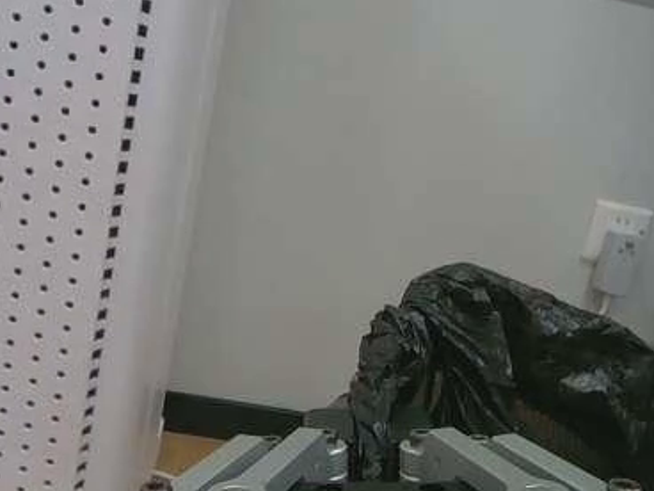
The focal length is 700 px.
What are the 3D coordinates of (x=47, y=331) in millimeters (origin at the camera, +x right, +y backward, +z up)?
(-179, -446, -55)

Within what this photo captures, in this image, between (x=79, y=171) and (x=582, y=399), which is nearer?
(x=582, y=399)

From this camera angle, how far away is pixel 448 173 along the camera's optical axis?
3.043 feet

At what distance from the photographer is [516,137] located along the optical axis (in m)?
0.924

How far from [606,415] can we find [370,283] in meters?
0.663

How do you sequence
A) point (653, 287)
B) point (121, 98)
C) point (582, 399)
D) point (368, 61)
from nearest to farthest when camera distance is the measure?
point (582, 399) → point (121, 98) → point (368, 61) → point (653, 287)

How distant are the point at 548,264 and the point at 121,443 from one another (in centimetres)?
65.9

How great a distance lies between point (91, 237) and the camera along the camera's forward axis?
1.434 feet

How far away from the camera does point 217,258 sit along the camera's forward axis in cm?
93.0

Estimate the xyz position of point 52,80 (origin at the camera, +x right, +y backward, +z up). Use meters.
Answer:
(-0.162, -0.416, 0.097)

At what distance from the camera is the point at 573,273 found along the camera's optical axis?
0.967 metres

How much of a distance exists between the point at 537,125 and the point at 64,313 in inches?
26.85

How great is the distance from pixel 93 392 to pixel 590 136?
727mm

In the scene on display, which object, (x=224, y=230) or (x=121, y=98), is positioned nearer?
(x=121, y=98)

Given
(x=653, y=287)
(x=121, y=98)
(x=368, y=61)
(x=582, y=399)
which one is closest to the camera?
(x=582, y=399)

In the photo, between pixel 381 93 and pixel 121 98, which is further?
pixel 381 93

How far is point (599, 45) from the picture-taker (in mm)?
906

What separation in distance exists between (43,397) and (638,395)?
0.357 meters

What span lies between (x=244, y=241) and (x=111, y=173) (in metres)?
0.500

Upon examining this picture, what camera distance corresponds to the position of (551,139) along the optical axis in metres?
0.928

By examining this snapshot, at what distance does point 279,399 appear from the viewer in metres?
0.976

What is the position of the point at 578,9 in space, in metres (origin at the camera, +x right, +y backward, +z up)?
(0.320, -0.895, 0.300)

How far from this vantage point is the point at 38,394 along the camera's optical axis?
0.454 metres
